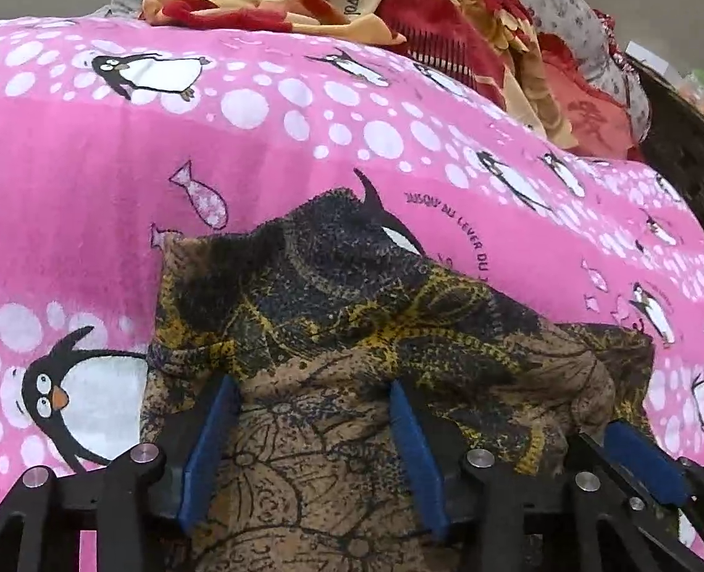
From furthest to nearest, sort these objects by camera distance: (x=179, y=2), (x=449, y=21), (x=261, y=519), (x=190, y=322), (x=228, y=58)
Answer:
(x=449, y=21) → (x=179, y=2) → (x=228, y=58) → (x=190, y=322) → (x=261, y=519)

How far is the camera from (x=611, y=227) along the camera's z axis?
0.247m

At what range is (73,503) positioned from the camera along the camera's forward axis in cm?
5.6

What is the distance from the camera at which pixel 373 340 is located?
115 mm

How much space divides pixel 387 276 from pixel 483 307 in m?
0.035

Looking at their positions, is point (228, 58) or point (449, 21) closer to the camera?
point (228, 58)

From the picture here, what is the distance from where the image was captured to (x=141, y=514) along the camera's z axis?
0.179ft

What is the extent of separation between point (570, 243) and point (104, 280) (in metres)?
0.210

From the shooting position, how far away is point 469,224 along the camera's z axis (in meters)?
0.148

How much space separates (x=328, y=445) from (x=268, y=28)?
0.859ft

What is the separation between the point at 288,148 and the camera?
0.417 feet

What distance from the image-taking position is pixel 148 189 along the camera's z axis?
10.2 cm

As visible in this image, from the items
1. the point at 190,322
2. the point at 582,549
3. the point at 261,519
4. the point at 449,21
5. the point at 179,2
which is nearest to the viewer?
the point at 582,549

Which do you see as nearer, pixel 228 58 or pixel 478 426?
pixel 478 426

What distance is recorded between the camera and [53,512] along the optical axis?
0.050 m

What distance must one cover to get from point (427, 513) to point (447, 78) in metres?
0.341

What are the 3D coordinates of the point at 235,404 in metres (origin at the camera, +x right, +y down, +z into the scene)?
(-0.033, 0.035, 0.103)

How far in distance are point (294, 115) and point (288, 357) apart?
0.092 metres

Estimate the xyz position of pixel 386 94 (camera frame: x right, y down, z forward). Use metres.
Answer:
(0.020, -0.102, 0.184)

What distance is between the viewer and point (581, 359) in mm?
129

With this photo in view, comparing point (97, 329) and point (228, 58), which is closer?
point (97, 329)

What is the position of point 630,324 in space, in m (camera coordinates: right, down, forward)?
(0.152, 0.019, 0.165)

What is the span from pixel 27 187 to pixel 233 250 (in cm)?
7.5
